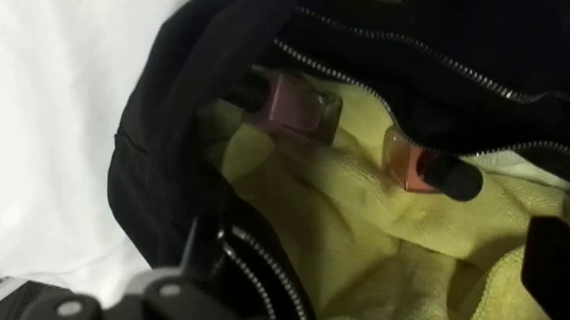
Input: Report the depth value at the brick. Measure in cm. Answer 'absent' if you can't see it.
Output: absent
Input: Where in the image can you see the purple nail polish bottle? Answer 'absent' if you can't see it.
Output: (298, 111)
